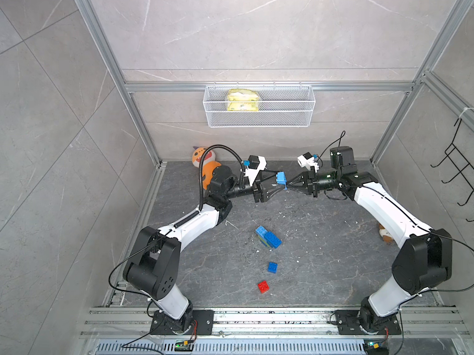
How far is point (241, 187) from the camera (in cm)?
69.8
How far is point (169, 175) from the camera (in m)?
1.173
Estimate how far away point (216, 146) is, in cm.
62.4
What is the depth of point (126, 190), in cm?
99.9
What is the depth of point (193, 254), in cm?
90.7
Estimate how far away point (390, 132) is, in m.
1.102
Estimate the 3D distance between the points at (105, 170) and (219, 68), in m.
0.585
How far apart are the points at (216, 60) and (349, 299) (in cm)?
100.2
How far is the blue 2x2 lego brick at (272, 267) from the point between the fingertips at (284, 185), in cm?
32.7
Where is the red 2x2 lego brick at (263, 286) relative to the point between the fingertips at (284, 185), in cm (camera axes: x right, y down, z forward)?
-6.7, 36.2, 6.2
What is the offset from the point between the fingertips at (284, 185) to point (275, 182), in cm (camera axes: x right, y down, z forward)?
-3.6, -1.0, -4.6
